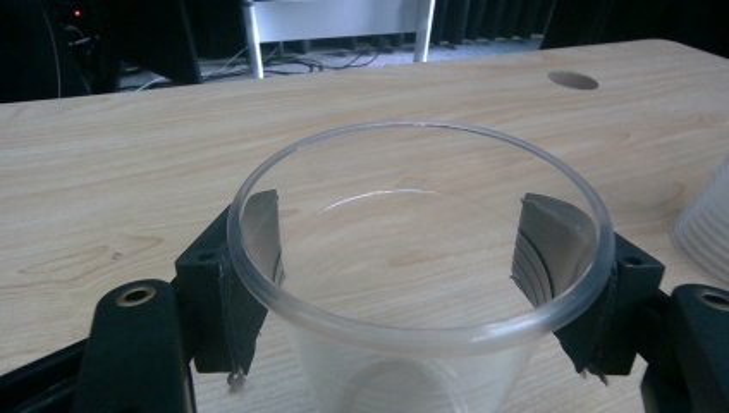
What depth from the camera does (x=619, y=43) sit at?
0.492m

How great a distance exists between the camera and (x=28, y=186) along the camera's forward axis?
22.0 centimetres

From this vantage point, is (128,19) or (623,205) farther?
(128,19)

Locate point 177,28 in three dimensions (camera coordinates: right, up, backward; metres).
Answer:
(-0.658, 0.630, -1.309)

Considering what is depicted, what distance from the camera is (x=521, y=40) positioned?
235.2 centimetres

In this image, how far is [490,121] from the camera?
0.309 metres

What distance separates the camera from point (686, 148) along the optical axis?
0.289 meters

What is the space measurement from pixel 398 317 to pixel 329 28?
1.605 meters

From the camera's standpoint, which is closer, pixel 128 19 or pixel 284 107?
pixel 284 107

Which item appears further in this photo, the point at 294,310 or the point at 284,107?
the point at 284,107

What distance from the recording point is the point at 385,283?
0.178m

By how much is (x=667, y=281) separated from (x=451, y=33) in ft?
7.536

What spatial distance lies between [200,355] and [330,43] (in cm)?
223.8

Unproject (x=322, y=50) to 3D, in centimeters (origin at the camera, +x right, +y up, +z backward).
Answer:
(-23.5, 87.3, -208.4)

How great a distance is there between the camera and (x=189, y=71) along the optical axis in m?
1.392

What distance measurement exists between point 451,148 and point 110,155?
23.4cm

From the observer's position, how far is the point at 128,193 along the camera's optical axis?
220mm
